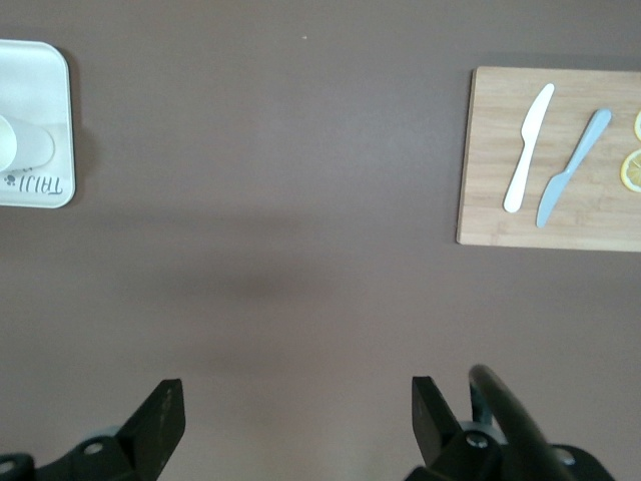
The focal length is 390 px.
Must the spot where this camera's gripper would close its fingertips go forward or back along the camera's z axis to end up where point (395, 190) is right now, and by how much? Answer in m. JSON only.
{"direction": "forward", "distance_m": 0.386}

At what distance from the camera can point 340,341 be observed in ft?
1.937

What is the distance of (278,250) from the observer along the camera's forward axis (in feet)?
1.861

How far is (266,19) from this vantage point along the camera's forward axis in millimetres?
512

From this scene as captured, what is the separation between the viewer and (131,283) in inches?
22.83

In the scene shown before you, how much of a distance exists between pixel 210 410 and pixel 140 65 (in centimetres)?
52.2

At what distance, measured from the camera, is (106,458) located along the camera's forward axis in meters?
0.099

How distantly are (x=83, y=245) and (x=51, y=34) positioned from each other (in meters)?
0.290

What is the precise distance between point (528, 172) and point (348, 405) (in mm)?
435

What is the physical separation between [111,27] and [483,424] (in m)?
0.626

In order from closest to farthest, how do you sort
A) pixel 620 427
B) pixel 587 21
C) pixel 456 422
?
1. pixel 456 422
2. pixel 587 21
3. pixel 620 427

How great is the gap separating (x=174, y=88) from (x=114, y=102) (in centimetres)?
8.8

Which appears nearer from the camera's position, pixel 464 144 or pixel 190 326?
pixel 464 144

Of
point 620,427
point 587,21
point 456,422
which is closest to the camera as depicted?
point 456,422

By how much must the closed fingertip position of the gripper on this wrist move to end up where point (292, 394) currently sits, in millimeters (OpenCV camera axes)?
(-36, 179, 443)

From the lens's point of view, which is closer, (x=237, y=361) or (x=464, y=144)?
(x=464, y=144)

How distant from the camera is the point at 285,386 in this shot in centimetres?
60.5

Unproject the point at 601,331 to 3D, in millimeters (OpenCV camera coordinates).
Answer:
(421, 135, 580)

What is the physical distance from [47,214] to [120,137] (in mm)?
162

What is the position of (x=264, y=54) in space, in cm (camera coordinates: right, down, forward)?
(-7.8, -25.3, 52.0)

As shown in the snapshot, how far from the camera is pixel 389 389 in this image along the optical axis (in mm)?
603

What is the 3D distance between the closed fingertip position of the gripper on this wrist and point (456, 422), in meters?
0.071

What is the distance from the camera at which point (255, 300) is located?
58.1cm

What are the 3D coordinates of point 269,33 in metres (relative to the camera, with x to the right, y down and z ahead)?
(-0.071, -0.279, 0.515)

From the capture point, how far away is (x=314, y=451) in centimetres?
62.5

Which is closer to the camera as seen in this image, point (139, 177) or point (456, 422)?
point (456, 422)

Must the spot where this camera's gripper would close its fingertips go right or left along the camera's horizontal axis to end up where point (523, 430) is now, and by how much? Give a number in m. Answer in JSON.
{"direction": "right", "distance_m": 0.062}
